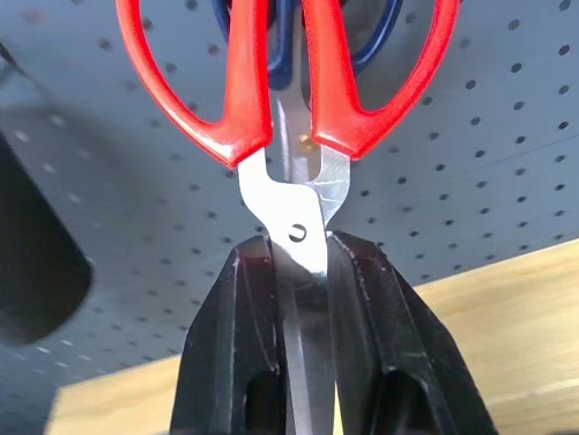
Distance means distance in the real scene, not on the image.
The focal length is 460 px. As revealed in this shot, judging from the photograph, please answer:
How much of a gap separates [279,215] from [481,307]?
0.264m

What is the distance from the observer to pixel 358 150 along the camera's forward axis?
0.320 feet

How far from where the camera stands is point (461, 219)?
30.2cm

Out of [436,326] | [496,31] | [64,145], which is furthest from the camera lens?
[64,145]

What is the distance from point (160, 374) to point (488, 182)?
295mm

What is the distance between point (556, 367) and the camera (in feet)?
0.904

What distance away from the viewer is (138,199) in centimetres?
28.2

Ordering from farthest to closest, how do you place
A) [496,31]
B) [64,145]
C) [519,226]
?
[519,226]
[64,145]
[496,31]

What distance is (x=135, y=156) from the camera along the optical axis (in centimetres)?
26.0

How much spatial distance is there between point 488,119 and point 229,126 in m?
0.202

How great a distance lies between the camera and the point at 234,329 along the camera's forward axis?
66 mm

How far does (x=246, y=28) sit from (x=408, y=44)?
150 millimetres

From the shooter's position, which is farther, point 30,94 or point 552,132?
point 552,132

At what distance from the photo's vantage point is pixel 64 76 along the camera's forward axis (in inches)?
8.89

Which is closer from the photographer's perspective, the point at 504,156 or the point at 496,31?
the point at 496,31

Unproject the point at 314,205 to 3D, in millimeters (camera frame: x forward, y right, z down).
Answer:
(98, 5, -3)

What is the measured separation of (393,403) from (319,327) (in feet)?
0.101

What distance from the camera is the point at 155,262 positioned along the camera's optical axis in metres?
0.323

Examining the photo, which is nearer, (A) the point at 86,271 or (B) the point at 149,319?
(A) the point at 86,271

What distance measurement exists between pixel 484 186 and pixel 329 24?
21.9 centimetres

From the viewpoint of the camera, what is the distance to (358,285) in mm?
78

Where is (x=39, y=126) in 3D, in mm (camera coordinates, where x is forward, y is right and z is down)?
(244, -139, -51)

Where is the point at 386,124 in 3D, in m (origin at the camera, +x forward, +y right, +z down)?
(0.098, 0.020, -0.020)
